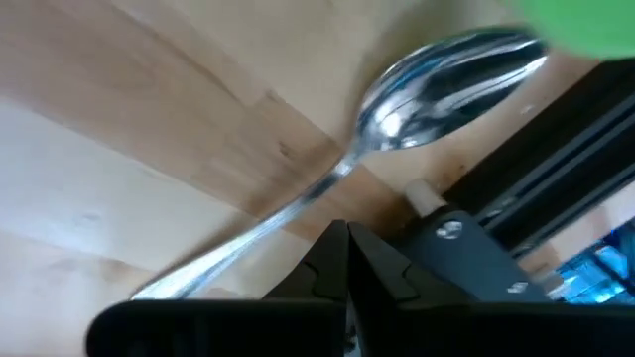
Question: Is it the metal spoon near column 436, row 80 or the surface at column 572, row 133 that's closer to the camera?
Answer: the metal spoon near column 436, row 80

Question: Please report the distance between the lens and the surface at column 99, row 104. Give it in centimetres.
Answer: 8.6 cm

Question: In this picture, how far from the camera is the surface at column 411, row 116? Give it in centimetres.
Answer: 10.6 cm

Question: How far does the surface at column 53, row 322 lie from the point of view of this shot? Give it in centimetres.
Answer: 13.2 cm

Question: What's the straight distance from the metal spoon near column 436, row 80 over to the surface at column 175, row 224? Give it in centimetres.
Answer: 10.3 cm

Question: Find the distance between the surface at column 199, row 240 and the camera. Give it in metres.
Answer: 0.128 m

